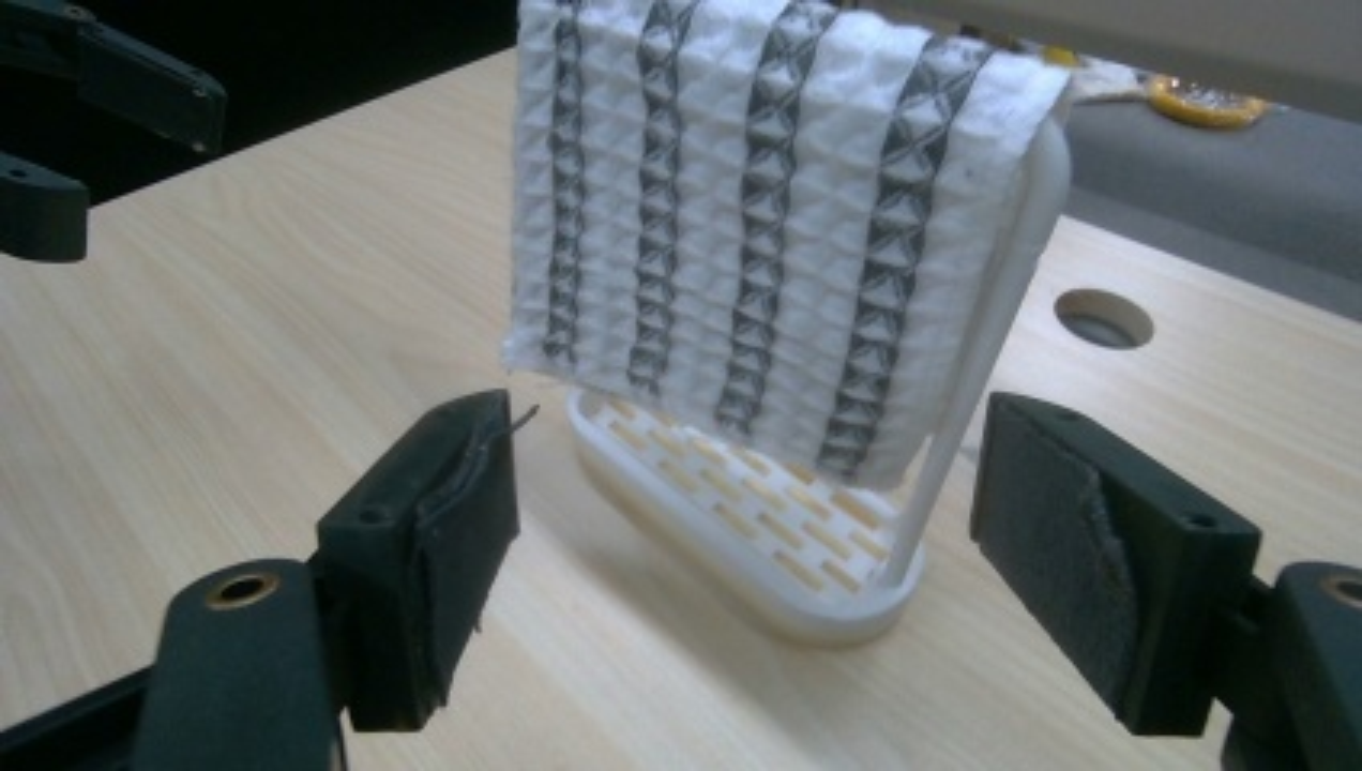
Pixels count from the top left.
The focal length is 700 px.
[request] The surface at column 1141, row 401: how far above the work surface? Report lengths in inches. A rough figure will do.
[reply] 0 inches
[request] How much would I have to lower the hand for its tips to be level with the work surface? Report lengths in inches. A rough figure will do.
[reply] 7 inches
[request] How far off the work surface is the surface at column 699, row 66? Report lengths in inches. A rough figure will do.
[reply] 7 inches
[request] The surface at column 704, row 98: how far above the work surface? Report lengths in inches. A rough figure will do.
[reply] 7 inches
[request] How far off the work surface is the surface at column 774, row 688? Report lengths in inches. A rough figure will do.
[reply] 0 inches
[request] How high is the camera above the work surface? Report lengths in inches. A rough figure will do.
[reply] 10 inches
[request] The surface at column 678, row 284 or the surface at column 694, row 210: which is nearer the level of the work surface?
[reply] the surface at column 678, row 284
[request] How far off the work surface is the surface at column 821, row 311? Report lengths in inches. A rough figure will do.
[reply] 5 inches
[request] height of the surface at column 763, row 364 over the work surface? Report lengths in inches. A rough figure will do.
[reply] 4 inches
